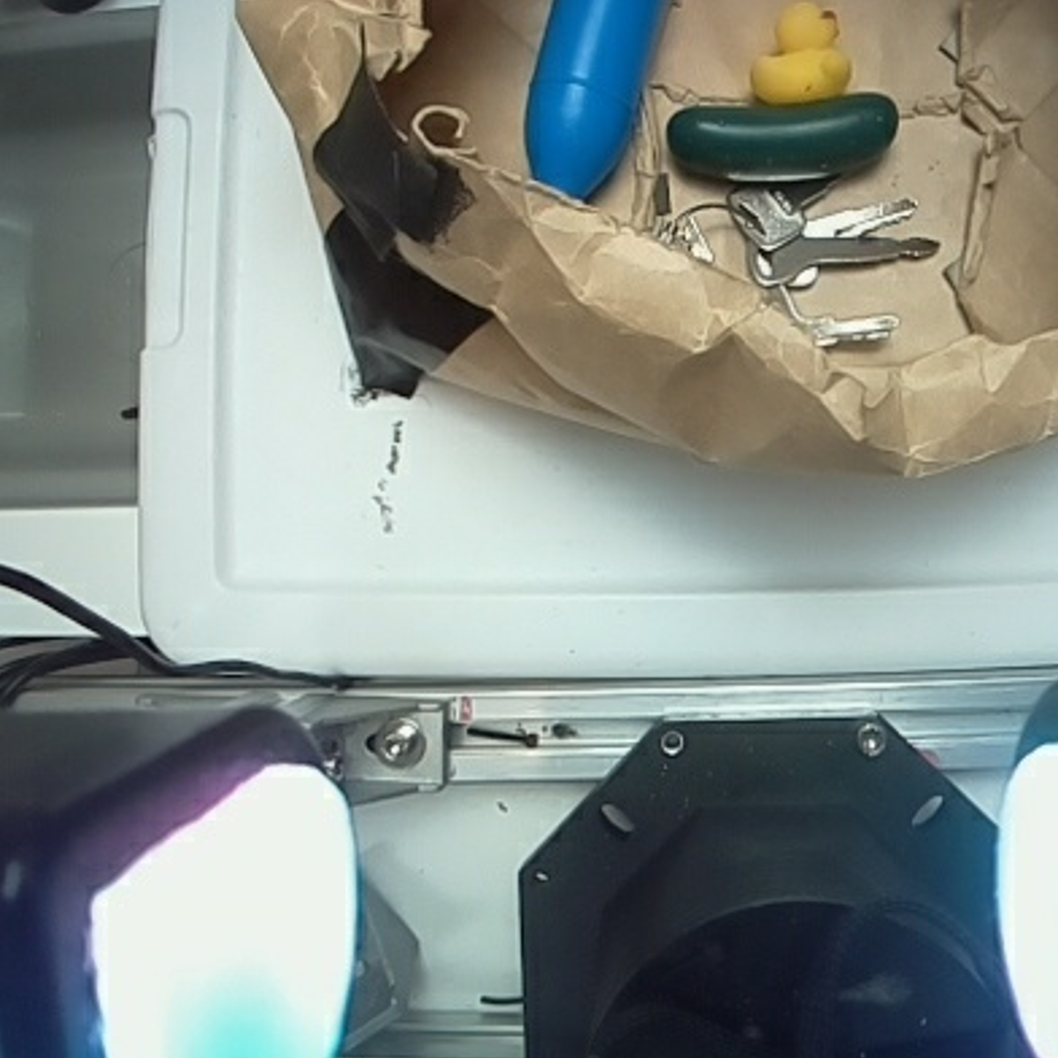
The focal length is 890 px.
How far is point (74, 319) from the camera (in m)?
0.318
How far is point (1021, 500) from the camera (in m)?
0.283
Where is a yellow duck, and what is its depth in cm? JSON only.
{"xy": [808, 74], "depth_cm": 27.3}
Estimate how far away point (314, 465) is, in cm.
29.1
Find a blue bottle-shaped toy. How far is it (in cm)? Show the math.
Position in the image: (611, 1)
Edges: (544, 43), (646, 70)
Apparent size = √((646 - 544)² + (70 - 43)²) = 106 px
Physical size ≈ 3.2 cm
Distance = focal length · physical size / apparent size = 890 · 3.2 / 106 = 26.9 cm
